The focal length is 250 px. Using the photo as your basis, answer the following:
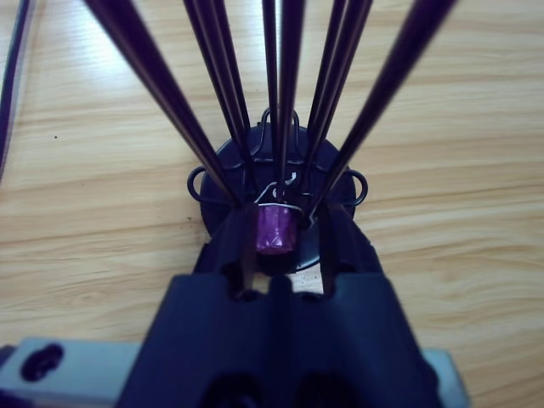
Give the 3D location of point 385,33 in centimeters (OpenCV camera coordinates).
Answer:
(9.4, -16.1, 22.1)

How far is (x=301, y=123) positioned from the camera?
20.0 cm

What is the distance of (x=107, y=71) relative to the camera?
198mm

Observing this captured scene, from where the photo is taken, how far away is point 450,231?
0.633ft

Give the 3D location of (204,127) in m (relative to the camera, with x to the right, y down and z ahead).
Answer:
(-0.058, -0.068, 0.195)

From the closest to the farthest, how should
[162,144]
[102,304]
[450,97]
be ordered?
1. [102,304]
2. [162,144]
3. [450,97]

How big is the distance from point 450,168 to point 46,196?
307 millimetres

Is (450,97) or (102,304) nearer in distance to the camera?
(102,304)

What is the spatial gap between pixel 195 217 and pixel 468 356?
22.0 cm

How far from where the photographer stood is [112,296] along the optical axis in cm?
17.0

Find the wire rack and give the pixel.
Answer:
(276, 182)

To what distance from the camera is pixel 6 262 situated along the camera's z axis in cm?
16.9

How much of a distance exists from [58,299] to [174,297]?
0.166 metres

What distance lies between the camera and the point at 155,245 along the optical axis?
0.178 m

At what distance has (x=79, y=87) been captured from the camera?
0.195m

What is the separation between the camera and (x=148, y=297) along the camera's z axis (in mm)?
171

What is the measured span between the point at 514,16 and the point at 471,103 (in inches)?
4.95

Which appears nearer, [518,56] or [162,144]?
[162,144]
